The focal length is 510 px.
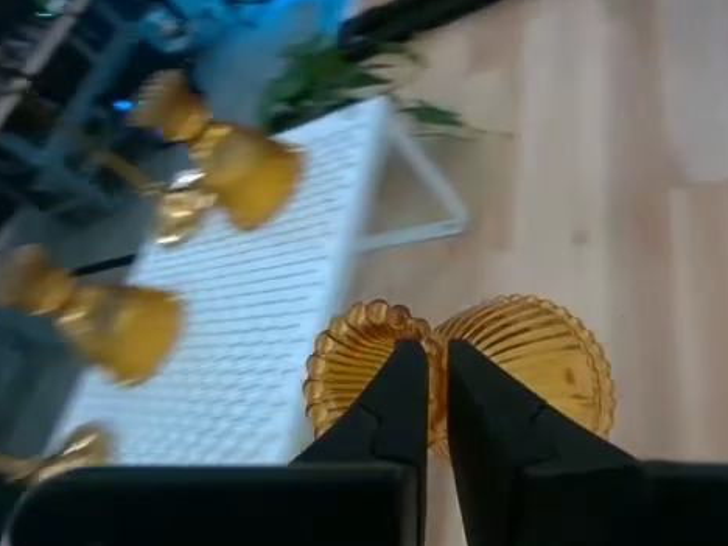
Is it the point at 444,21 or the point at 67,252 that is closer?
the point at 444,21

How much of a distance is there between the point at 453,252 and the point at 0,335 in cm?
312.7

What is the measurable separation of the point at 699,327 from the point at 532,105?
27.1 cm

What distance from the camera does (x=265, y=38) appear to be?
341.3 centimetres

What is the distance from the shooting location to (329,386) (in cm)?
11.6

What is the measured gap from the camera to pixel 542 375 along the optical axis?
4.58 inches

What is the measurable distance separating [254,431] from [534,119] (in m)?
0.373

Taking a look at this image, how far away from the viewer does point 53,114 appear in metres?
3.346

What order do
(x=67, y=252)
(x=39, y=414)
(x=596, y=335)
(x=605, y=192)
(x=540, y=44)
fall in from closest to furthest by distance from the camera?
(x=596, y=335)
(x=605, y=192)
(x=540, y=44)
(x=39, y=414)
(x=67, y=252)

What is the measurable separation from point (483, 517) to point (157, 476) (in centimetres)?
5.3

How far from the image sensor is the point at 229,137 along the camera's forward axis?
0.329m

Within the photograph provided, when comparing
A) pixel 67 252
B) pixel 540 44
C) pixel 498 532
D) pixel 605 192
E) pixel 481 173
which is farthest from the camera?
pixel 67 252

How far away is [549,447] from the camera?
61 mm

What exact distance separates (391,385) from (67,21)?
13.953 feet

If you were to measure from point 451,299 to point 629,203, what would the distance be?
152 mm

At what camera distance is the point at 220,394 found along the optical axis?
287 millimetres

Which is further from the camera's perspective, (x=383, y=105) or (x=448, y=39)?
(x=448, y=39)

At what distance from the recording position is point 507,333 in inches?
4.79

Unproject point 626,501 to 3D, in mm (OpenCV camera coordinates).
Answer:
(20, 17, 36)

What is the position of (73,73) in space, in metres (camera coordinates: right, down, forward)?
(-1.920, -1.322, 3.444)

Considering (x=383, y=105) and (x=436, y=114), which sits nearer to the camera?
(x=383, y=105)

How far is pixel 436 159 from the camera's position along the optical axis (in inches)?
20.31

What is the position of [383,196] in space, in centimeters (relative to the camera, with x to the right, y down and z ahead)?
(2.2, -8.1, 53.6)
